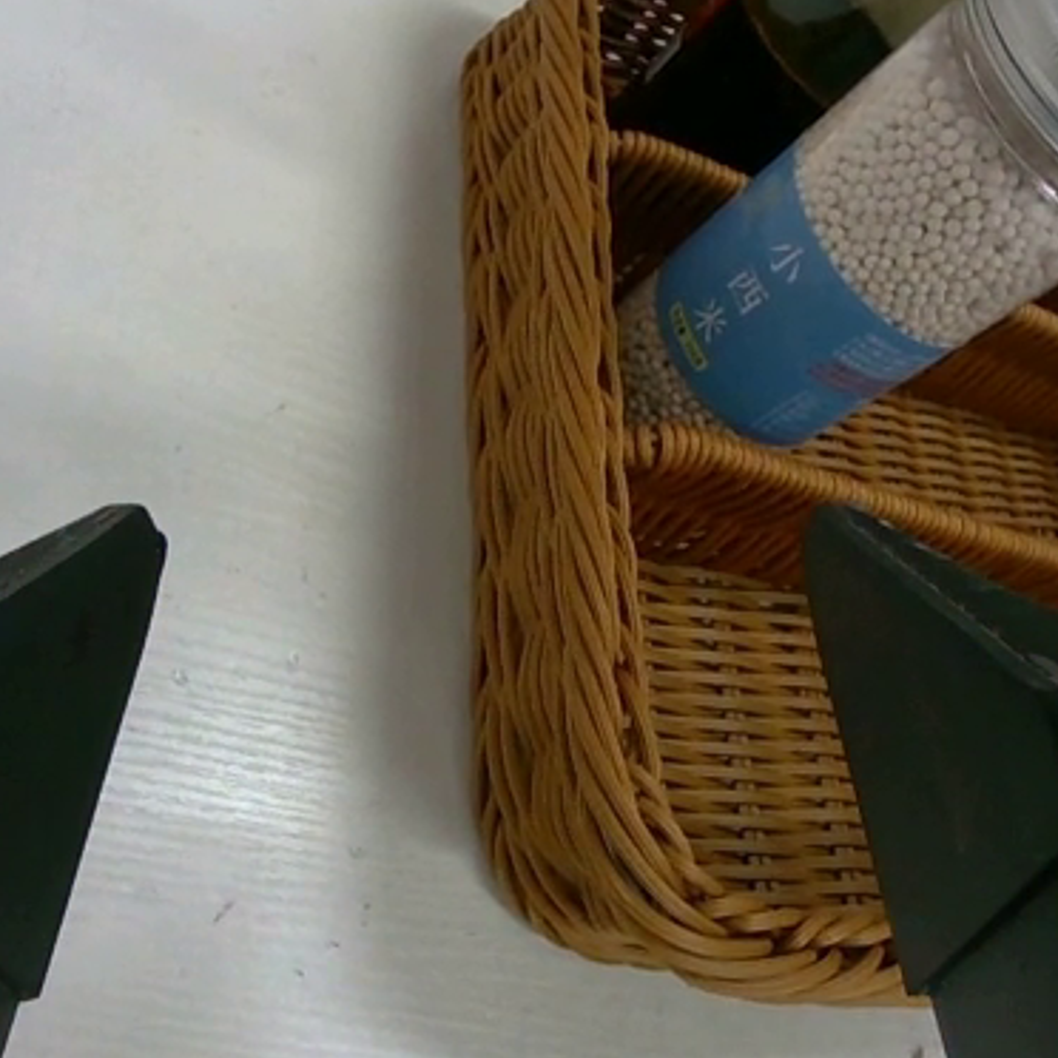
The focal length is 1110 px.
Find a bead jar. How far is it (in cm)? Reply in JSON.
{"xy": [1016, 143], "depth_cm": 20.0}
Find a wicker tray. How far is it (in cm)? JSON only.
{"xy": [666, 811], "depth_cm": 19.3}
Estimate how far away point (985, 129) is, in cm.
20.3
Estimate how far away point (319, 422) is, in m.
0.268
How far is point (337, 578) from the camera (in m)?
0.252
